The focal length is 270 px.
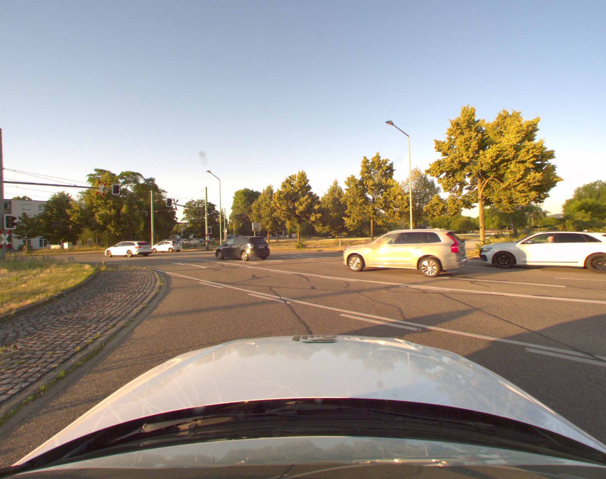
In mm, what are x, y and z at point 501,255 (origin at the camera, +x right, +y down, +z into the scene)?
(8917, 712, 11994)

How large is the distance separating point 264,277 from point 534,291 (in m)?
8.27

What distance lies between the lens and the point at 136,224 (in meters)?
46.1

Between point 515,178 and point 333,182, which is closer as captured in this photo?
point 515,178

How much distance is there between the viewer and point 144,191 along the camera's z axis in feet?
159

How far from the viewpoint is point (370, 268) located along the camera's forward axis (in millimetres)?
11215

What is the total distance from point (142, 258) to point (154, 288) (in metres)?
17.3

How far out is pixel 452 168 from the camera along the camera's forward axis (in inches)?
744

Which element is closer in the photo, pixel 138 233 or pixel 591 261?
pixel 591 261

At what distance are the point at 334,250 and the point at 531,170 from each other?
16406mm

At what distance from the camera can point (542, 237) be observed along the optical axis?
1129 centimetres

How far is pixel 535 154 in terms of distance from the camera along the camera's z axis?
50.4ft

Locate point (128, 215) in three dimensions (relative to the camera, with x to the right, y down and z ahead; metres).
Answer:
(-24.93, -3.46, 39.93)

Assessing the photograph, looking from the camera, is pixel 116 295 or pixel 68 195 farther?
pixel 68 195

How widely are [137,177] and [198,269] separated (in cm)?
4715

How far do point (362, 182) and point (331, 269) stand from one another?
15697mm

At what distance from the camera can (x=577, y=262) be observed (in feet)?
34.4

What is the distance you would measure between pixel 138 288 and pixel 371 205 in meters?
21.0

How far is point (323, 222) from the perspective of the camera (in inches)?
1332

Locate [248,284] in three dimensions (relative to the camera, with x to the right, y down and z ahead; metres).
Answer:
(-1.74, 1.41, 8.92)

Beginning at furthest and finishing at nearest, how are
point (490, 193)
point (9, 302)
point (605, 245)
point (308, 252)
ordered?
point (308, 252)
point (490, 193)
point (605, 245)
point (9, 302)

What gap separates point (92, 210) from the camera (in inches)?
1550

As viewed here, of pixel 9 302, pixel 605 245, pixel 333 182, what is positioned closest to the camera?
pixel 9 302
